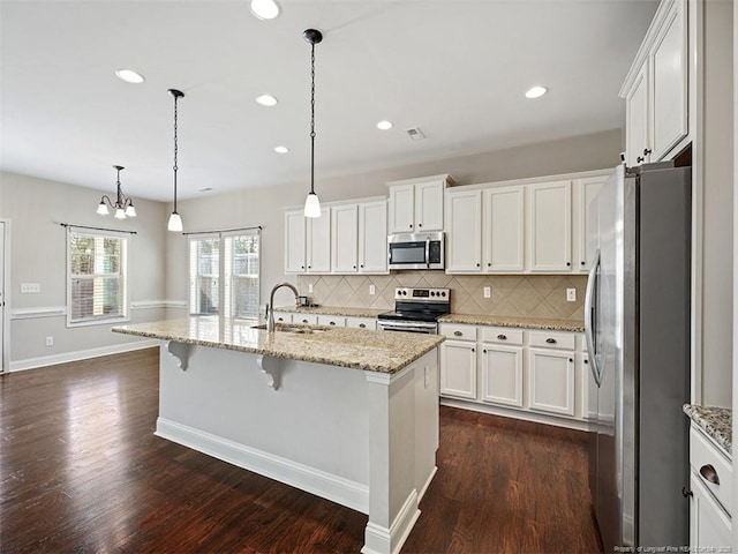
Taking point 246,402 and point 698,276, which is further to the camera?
point 246,402

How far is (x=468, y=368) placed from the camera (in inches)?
134

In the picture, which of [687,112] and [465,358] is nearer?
[687,112]

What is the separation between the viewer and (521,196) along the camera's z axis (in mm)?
3420

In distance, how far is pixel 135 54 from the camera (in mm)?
2188

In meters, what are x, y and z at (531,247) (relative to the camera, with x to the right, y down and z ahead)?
(1.64, -0.30, 3.41)

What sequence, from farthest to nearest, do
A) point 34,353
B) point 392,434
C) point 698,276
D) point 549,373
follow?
point 34,353 → point 549,373 → point 392,434 → point 698,276

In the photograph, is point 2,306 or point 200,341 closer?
point 200,341

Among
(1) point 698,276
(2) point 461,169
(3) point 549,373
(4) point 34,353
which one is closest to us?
(1) point 698,276

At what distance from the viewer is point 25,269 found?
191 inches

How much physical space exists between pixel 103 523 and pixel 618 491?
2591mm

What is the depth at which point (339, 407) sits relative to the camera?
2.02m

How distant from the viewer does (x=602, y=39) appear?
2.05 m

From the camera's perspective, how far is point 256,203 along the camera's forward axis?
5.66 metres

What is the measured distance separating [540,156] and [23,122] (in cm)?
513

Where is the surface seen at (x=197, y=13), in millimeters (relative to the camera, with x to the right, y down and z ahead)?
(-928, -1428, 1830)

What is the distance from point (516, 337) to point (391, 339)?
1.61 m

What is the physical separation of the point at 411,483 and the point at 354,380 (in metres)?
0.66

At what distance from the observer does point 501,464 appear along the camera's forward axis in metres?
2.47

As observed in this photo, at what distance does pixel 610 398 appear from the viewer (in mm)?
1494

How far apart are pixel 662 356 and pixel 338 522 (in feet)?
5.83

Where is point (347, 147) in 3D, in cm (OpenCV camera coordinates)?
(-24, -147, 382)

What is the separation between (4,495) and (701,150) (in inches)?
157
